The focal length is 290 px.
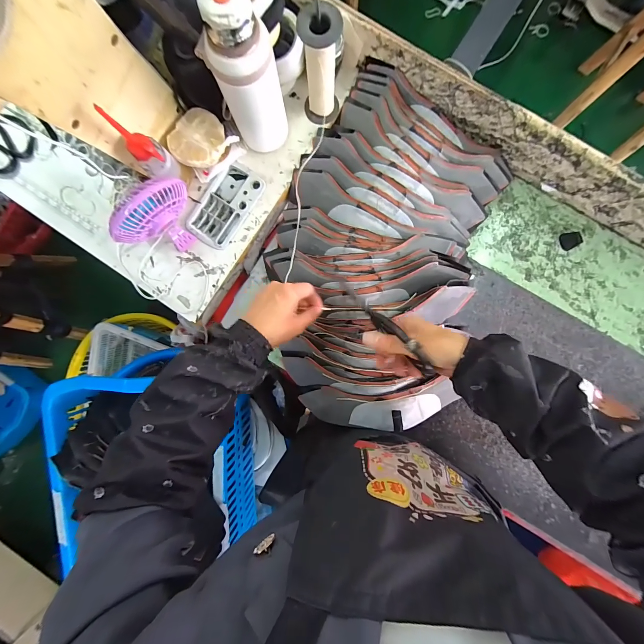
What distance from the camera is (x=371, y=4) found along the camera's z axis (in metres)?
1.417

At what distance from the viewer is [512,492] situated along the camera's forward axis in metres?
0.486

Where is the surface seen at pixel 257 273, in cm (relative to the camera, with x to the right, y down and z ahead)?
(-12.1, -9.1, 54.0)

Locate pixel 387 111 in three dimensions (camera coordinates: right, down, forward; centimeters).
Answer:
(11.2, -35.9, 49.6)

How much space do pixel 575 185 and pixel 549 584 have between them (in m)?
0.564

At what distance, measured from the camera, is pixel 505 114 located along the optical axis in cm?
44.3

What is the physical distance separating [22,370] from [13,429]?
247 millimetres

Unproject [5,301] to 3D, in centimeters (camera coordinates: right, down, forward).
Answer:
(-125.0, -8.1, 113.8)

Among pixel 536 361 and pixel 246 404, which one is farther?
pixel 246 404

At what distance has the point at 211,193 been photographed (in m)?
0.515

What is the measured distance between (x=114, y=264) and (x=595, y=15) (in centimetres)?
190.2

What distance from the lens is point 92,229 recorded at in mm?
525

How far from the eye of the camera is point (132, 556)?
216mm

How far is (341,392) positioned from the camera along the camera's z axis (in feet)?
1.533

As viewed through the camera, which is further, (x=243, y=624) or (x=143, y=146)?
(x=143, y=146)

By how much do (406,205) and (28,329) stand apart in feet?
4.237

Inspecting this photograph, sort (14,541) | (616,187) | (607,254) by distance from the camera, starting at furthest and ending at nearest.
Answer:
(14,541)
(607,254)
(616,187)

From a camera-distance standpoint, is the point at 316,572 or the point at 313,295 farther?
the point at 313,295

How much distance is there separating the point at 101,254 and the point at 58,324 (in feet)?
2.792

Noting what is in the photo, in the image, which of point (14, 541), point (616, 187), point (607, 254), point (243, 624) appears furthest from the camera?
point (14, 541)

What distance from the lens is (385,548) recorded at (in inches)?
8.18

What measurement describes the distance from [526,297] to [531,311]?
0.082ft

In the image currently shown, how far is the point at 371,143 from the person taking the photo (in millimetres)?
511
